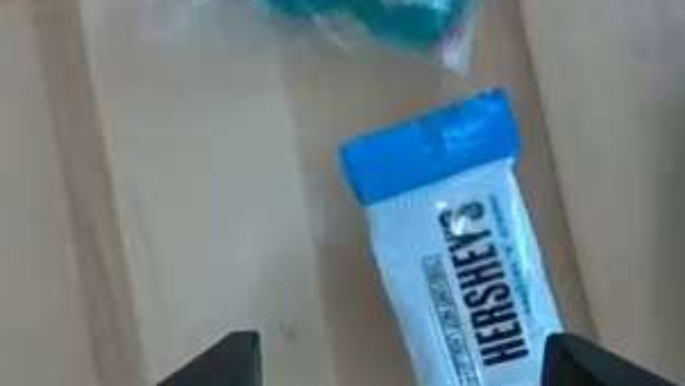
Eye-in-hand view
What's the distance from my viewpoint to the spot at pixel <361, 355> (cm)? Tell me briefly.

Somewhere near 15.5 centimeters.

The blue-and-white bar seen at <468, 339>: more than 10 centimeters from the lens or not? Return a boolean.

true

What's the z-distance of the spot at pixel <368, 334> from the camera (cm)? Answer in a sentence.

The spot at pixel <368, 334> sits about 15.5 centimeters away.

How far does the camera sit from the spot at pixel <477, 3> (cm)? Tell me briefly.

15.1 centimeters or so.

